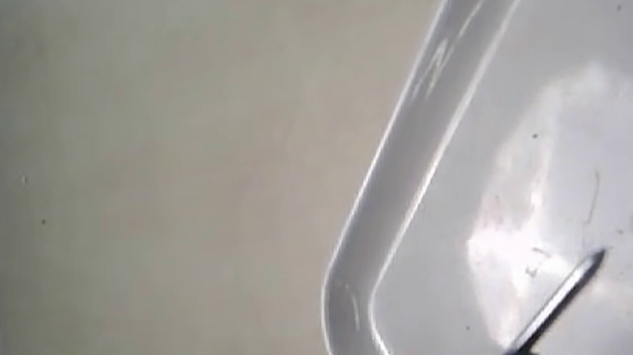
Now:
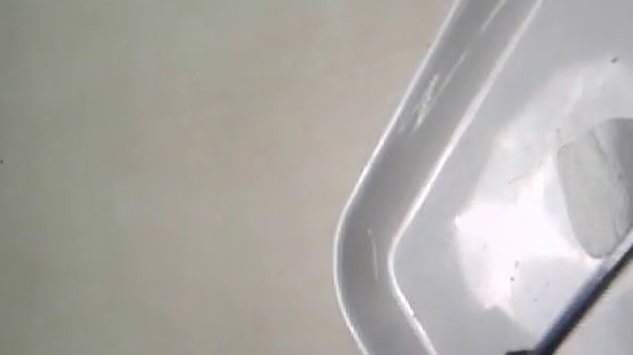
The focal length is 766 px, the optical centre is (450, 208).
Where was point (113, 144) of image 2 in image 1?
[136, 206]
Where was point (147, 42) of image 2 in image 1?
[161, 114]
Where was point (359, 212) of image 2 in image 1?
[340, 267]
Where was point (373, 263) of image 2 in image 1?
[355, 313]
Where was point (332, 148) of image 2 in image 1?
[317, 209]
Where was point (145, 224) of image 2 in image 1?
[167, 279]
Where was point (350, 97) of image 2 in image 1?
[328, 163]
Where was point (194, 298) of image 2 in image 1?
[211, 346]
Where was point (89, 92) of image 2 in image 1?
[115, 159]
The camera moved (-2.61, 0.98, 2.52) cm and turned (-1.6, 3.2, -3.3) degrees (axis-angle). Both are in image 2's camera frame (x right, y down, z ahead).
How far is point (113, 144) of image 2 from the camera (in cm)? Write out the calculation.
Same point in image 1: (136, 206)
Lens distortion: small
With the camera's turn undone = (136, 206) rotated by (1.6, -3.2, 3.3) degrees = (86, 164)
Disparity in x = 86 - 113 = -27 px
Pixels from centre = 86 - 450 = -364 px
Depth = (focal length × move right - pixels from centre × move ahead) / disparity = (766 × (-2.61) - (-364) × 2.52) / (-27) = (-1999.26 - (-917.28)) / (-27) = -1081.98 / (-27) = 40.1 cm
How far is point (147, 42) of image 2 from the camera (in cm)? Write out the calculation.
Same point in image 1: (161, 114)
Lens distortion: small
With the camera's turn undone = (161, 114) rotated by (1.6, -3.2, 3.3) degrees = (116, 72)
Disparity in x = 116 - 147 = -31 px
Pixels from centre = 116 - 450 = -334 px
Depth = (focal length × move right - pixels from centre × move ahead) / disparity = (766 × (-2.61) - (-334) × 2.52) / (-31) = (-1999.26 - (-841.68)) / (-31) = -1157.58 / (-31) = 37.3 cm
